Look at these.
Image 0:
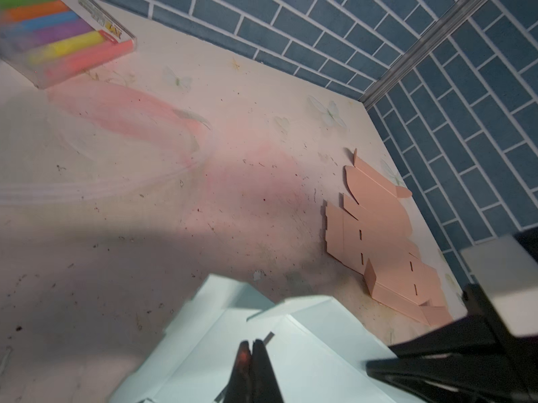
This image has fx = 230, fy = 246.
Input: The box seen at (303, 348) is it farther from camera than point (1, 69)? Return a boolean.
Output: false
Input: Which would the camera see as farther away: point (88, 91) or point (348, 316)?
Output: point (88, 91)
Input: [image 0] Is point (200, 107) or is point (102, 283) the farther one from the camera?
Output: point (200, 107)
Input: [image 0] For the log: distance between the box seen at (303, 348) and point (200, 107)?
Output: 0.323 m
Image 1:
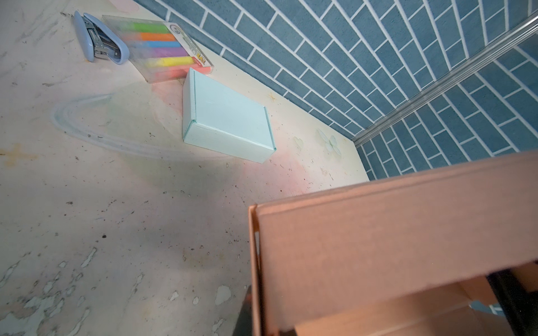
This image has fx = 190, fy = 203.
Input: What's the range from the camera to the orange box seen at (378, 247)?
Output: 0.072 m
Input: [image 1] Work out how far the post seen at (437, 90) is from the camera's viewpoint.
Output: 0.644 m
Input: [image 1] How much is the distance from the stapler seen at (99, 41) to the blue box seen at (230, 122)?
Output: 0.187 m
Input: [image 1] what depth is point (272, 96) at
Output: 0.518 m
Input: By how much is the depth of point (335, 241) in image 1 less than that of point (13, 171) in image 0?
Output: 0.106 m
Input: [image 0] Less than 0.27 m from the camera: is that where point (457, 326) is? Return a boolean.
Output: true
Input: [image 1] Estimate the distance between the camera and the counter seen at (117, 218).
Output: 0.193 m
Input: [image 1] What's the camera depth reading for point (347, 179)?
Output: 0.593 m
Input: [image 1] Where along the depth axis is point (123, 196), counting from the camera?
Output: 0.205 m
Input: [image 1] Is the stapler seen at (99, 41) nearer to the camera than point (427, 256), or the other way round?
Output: point (427, 256)
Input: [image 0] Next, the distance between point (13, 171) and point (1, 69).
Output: 0.112 m
